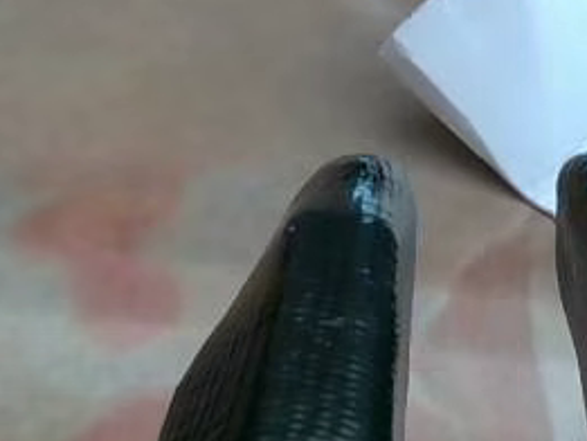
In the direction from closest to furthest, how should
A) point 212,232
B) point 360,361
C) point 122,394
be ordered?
point 360,361 < point 122,394 < point 212,232

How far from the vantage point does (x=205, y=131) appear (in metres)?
0.222

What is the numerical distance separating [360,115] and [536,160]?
0.150 feet

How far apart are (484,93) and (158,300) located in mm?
88

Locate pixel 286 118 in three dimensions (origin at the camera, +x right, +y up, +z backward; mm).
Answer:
(-1, 25, -227)

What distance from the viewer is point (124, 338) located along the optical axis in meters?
0.178

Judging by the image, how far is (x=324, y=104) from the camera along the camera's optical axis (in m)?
0.232

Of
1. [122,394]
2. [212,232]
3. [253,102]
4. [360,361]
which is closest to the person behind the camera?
[360,361]

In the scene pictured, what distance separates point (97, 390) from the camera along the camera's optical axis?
0.170 meters

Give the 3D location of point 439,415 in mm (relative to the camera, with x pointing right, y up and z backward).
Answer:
(27, -35, -168)

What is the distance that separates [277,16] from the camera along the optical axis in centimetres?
25.9

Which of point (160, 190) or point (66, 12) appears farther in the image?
point (66, 12)

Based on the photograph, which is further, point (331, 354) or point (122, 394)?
point (122, 394)

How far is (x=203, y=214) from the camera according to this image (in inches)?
7.95

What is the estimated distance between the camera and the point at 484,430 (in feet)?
0.544

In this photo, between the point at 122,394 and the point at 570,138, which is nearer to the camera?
the point at 122,394

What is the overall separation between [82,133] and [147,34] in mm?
43

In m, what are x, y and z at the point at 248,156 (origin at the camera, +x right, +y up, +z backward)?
(-0.010, 0.015, -0.217)

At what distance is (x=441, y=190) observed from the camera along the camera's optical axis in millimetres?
211

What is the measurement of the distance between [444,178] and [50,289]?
88 mm

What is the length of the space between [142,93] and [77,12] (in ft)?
0.135

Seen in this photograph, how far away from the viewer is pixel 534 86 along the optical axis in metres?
0.215

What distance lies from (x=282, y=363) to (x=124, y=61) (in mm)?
187
